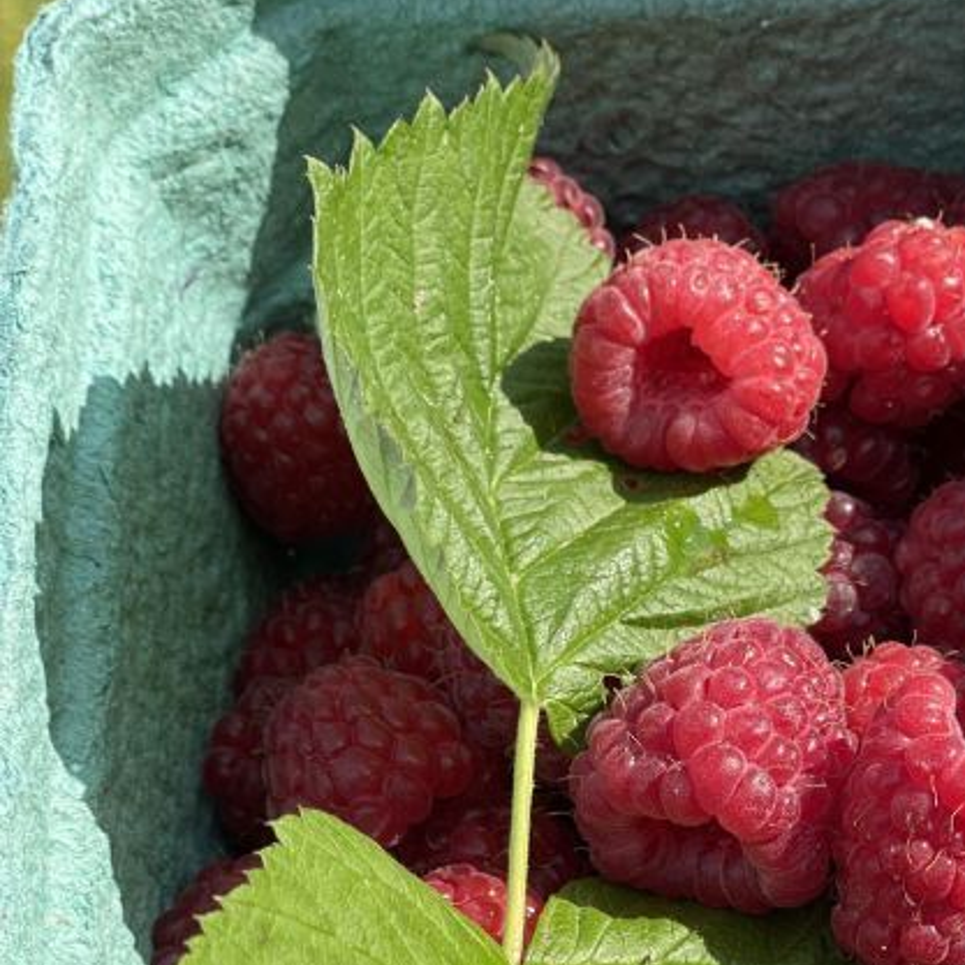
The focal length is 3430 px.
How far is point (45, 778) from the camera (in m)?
0.24
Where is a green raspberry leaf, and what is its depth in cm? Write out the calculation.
Pixel: (505, 417)
Opposite edges: (362, 140), (663, 649)
Apparent size = √((663 − 362)² + (649 − 140)²) = 591 px
Physical size ≈ 4.4 cm
Distance = focal length × physical size ÷ apparent size = 3430 × 4.4 ÷ 591 = 25.5 cm
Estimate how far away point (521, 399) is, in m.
0.26
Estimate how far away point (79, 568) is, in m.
0.24
